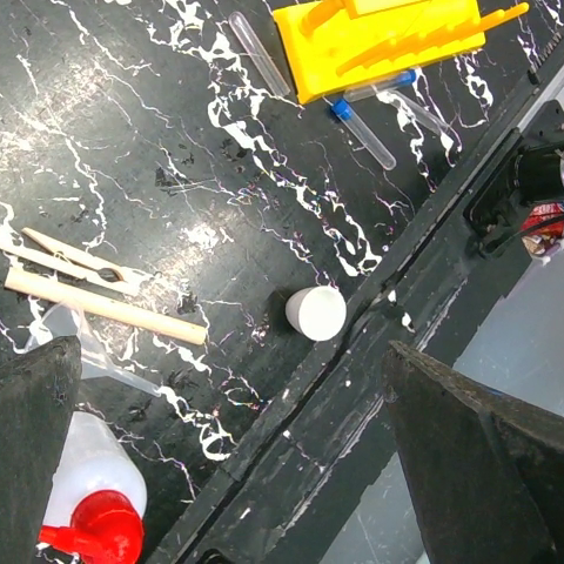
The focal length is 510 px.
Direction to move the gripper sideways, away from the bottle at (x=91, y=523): right.
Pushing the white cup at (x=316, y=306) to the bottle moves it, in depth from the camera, closer
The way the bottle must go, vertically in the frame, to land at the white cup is up.
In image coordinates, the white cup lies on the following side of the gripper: right.
